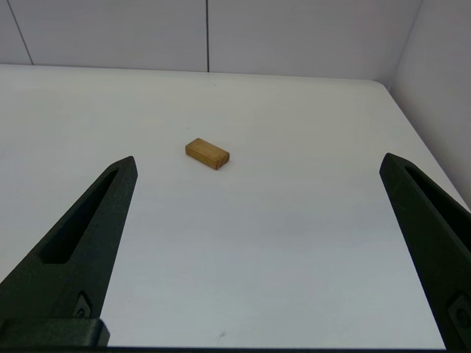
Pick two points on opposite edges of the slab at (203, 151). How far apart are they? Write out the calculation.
Actual span ≈ 6.0 cm
Edge pixels: (188, 144), (226, 163)
Span in pixels = √((226 − 188)² + (163 − 144)²) = 42 px
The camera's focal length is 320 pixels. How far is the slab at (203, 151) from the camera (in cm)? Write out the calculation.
Distance = focal length × actual span ÷ span in pixels = 320 × 6.0 ÷ 42 = 45.7 cm
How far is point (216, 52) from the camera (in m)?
0.629
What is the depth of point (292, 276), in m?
0.316
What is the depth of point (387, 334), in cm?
27.2
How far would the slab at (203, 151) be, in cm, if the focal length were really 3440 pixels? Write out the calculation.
Distance = focal length × actual span ÷ span in pixels = 3440 × 6.0 ÷ 42 = 491.4 cm
